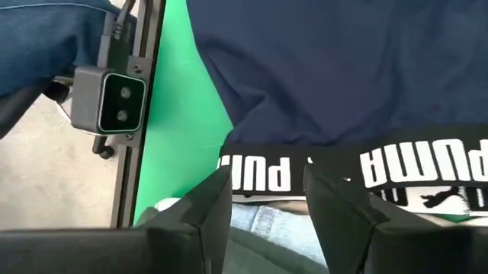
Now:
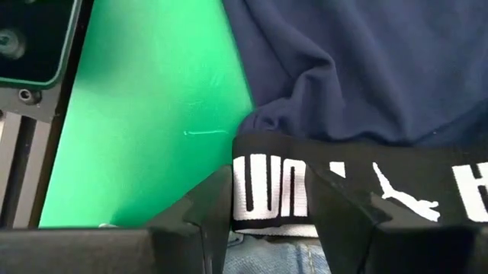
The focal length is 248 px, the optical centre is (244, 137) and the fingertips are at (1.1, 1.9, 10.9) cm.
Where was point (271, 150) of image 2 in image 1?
[244, 152]
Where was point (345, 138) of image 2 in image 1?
[290, 141]
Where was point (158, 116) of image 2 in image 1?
[187, 140]
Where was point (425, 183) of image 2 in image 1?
[343, 166]
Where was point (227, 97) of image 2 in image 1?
[220, 125]
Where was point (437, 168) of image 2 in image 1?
[351, 156]
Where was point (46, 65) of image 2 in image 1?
[134, 121]
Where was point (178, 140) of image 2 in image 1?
[199, 152]
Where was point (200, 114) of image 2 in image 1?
[208, 136]
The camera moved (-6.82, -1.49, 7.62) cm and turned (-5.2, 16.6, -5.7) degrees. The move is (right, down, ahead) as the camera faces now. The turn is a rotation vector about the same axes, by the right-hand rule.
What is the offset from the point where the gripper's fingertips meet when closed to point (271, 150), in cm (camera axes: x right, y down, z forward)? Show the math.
In image 1: (244, 152)
Lens distortion: small
Corrected for the turn = (244, 152) rotated by (5.2, -16.6, 5.7) degrees = (170, 126)
Parallax in x = 170 - 271 = -101 px
Pixels from centre = 170 - 244 = -74 px
Depth = (focal length * move right - pixels from centre * move ahead) / parallax = (248 * (-6.82) - (-74) * 7.62) / (-101) = (-1691.36 - (-563.88)) / (-101) = -1127.48 / (-101) = 11.2 cm
Right of the camera = (x - centre x) * depth / focal length = (271 - 244) * 11.2 / 248 = 1.2 cm
Down from the camera = (y - centre y) * depth / focal length = (150 - 137) * 11.2 / 248 = 0.6 cm
From the fingertips = (right, down, depth) - fingertips = (1.2, 0.6, 11.2) - (1.1, 1.9, 10.9) = (0.1, -1.3, 0.3) cm
Is that point where the fingertips would close? maybe
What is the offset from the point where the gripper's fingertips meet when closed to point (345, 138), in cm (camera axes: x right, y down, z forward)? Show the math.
In image 1: (290, 141)
Lens distortion: small
Corrected for the turn = (290, 141) rotated by (5.2, -16.6, 5.7) degrees = (218, 119)
Parallax in x = 218 - 345 = -127 px
Pixels from centre = 218 - 244 = -26 px
Depth = (focal length * move right - pixels from centre * move ahead) / parallax = (248 * (-6.82) - (-26) * 7.62) / (-127) = (-1691.36 - (-198.12)) / (-127) = -1493.24 / (-127) = 11.8 cm
Right of the camera = (x - centre x) * depth / focal length = (345 - 244) * 11.8 / 248 = 4.8 cm
Down from the camera = (y - centre y) * depth / focal length = (138 - 137) * 11.8 / 248 = 0.0 cm
From the fingertips = (right, down, depth) - fingertips = (4.8, 0.0, 11.8) - (1.1, 1.9, 10.9) = (3.7, -1.9, 0.9) cm
Is that point where the fingertips would close? maybe
